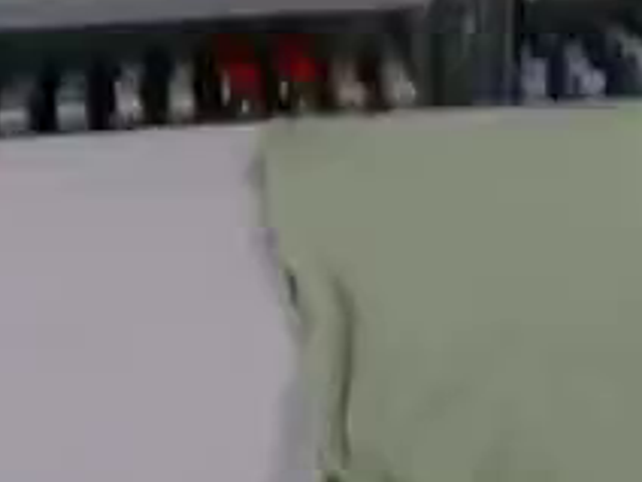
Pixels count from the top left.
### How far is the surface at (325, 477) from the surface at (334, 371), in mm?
Roughly 61 millimetres.

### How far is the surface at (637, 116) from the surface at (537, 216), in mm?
Roughly 160 millimetres.

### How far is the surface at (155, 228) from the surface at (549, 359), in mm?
Roughly 218 millimetres.

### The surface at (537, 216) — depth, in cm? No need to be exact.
Roughly 50 centimetres.

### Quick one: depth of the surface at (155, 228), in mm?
Roughly 509 millimetres.

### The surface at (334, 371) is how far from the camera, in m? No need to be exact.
Roughly 0.38 metres.

